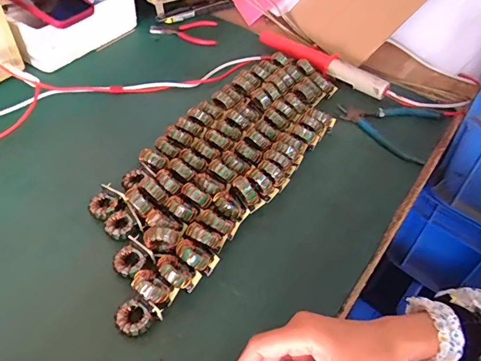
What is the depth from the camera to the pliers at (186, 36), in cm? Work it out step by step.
Edge pixels: (151, 26), (216, 26)
True size across the line of sight ~ 12.2 cm
Apparent size = 216 - 151 = 65 px
Focal length ~ 400 px
Depth = focal length * true size / apparent size = 400 * 12.2 / 65 = 75.1 cm
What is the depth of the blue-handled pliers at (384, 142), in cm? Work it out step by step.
Edge pixels: (338, 105), (442, 116)
True size across the line of sight ~ 16.0 cm
Apparent size = sqrt((442 - 338)**2 + (116 - 105)**2) = 105 px
Depth = focal length * true size / apparent size = 400 * 16.0 / 105 = 61.0 cm
